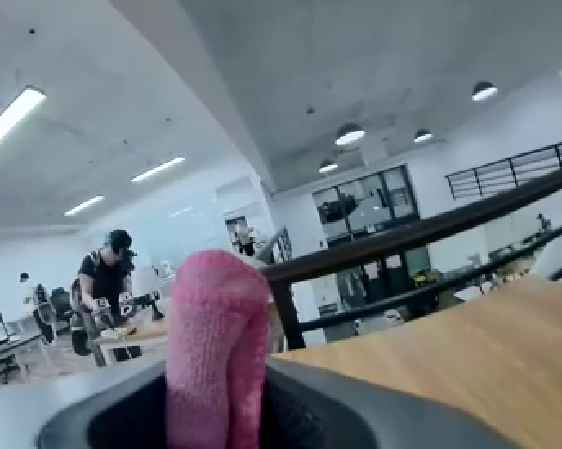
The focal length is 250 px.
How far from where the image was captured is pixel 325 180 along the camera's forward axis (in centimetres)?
674.9

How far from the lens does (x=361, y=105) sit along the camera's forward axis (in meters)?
5.634

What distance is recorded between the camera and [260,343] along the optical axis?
85 millimetres

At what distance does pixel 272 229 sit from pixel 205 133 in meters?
2.556

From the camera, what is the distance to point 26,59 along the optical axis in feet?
4.738

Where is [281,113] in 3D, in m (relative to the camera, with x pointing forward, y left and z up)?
(4.892, -0.082, 2.262)

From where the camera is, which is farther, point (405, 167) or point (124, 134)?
point (405, 167)

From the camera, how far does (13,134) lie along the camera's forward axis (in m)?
2.160

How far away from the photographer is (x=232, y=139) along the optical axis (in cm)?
256.8

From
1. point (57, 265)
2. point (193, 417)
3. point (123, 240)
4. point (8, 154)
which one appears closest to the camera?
point (193, 417)

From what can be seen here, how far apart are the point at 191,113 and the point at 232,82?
110.2cm

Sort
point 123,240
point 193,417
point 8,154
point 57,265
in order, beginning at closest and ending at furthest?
point 193,417
point 123,240
point 8,154
point 57,265

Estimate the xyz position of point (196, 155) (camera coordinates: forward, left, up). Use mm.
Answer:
(5363, 1894, 1623)

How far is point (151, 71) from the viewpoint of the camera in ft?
9.035

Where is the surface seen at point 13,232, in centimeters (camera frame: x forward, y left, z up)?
(322.6, 550.2, -13.5)

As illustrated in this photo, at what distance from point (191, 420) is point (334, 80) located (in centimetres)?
521.4

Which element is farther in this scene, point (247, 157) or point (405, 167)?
point (405, 167)

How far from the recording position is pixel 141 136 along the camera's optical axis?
406.8 centimetres

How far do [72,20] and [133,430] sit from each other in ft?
10.484

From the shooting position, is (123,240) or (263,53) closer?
(123,240)

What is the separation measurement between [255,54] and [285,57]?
511 mm

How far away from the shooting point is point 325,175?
6790 mm

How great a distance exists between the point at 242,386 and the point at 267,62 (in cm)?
414.9
